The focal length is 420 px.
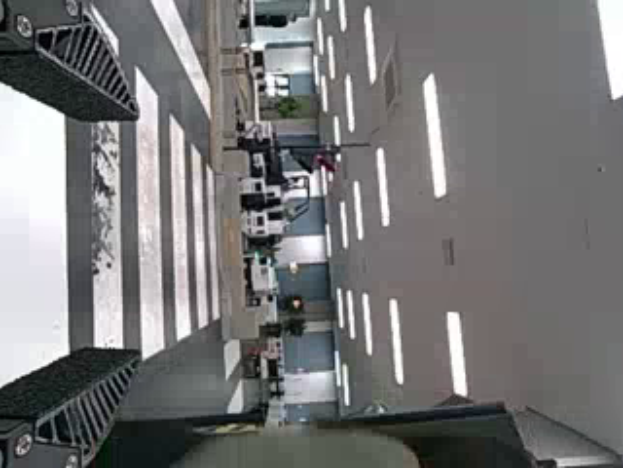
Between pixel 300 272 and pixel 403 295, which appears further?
pixel 300 272

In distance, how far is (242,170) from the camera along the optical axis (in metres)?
6.990

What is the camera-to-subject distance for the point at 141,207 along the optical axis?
3.176m

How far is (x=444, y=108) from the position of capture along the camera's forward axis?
4.174 m

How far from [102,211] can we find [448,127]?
10.457 feet

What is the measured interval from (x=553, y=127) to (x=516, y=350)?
1.576m

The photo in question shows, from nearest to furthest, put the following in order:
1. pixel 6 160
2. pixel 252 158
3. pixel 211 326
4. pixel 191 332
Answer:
1. pixel 6 160
2. pixel 191 332
3. pixel 211 326
4. pixel 252 158

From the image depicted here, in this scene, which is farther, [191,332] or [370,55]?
[370,55]

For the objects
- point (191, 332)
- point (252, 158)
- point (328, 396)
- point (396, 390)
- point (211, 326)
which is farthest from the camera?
point (328, 396)

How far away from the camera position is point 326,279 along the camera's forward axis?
42.308 feet

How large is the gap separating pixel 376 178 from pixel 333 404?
8.177 metres

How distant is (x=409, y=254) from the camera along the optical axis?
18.591ft

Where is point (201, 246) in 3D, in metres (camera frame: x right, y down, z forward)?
(-1.400, 0.160, 5.311)

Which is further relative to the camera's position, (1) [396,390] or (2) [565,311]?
(1) [396,390]

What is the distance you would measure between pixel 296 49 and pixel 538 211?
38.585 ft

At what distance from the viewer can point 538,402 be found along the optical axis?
9.432ft

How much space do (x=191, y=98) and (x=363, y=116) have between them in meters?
3.750

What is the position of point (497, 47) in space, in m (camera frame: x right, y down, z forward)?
(1.352, -1.359, 3.123)

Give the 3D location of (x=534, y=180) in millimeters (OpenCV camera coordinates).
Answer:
(1431, -346, 2774)

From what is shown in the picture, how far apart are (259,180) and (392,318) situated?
14.671 ft

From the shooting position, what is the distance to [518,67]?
2868 mm

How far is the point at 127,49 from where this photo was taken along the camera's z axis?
3053 millimetres

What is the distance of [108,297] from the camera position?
2.482 metres
